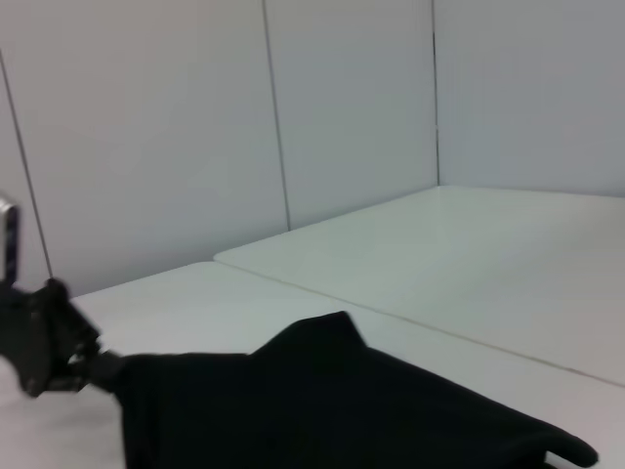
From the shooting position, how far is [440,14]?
1.172 m

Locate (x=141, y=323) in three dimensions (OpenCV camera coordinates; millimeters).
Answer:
(-207, 103, 696)

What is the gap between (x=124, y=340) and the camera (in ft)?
2.146

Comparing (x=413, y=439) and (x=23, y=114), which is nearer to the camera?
(x=413, y=439)

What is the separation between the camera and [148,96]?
88.6cm

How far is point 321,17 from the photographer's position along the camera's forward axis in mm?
1033

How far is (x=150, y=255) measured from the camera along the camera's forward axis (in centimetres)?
93.5

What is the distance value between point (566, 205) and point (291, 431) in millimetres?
755

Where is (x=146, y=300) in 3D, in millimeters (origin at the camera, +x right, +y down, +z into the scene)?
(-224, 85, 778)

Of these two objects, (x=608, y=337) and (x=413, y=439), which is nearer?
(x=413, y=439)

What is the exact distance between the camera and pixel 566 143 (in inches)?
41.60

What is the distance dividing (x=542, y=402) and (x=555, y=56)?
76.7cm

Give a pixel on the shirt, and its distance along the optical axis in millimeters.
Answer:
(333,410), 450 millimeters

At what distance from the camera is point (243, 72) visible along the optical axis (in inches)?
38.08

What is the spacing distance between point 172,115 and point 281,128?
0.650ft

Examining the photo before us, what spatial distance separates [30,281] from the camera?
0.844 meters

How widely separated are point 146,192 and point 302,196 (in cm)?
28.9

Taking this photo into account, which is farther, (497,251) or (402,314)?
(497,251)
